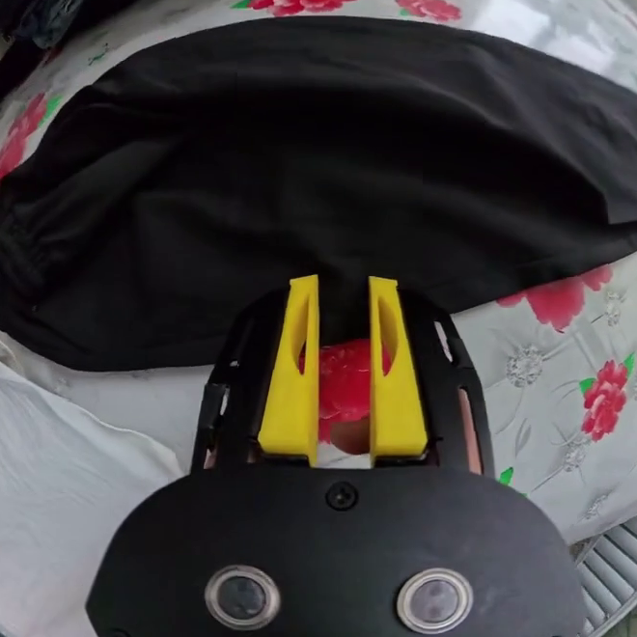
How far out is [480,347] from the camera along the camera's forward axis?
0.16m

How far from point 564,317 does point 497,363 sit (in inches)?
2.81

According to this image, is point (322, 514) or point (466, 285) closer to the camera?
point (322, 514)

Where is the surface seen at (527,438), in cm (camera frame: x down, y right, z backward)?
(9.5, 15.2, -15.5)

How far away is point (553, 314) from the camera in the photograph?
0.507ft

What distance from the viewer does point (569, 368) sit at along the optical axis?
153 mm

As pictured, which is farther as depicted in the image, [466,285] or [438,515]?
[466,285]

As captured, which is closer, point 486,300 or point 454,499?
point 454,499

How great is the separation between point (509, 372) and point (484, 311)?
0.05m

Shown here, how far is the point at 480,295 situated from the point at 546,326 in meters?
0.06

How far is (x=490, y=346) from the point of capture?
15.9 cm

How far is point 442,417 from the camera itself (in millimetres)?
65

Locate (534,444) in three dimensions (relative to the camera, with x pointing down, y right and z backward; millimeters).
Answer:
(101, 160, -155)

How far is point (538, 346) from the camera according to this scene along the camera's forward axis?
0.15 m

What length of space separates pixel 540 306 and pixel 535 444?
106 mm

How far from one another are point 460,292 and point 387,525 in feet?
0.49

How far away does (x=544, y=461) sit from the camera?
0.15 meters

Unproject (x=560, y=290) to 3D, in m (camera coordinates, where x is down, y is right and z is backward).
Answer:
(-0.016, 0.184, -0.155)

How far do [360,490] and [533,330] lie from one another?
181 mm

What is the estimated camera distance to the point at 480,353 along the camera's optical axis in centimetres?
16.0

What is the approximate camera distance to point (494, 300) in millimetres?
160
